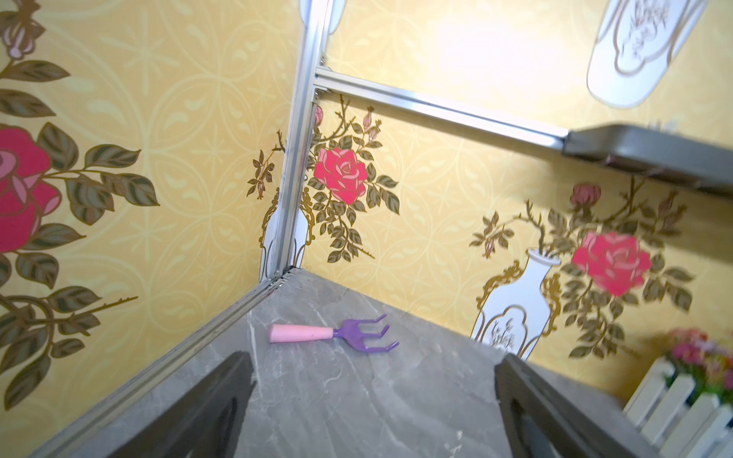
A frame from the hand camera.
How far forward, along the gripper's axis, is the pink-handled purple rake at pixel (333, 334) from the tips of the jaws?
Still 249mm.
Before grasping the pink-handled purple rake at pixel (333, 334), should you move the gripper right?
No.
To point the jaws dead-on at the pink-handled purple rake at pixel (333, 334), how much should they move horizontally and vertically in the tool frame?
It's 59mm left and 273mm down in the gripper's frame.
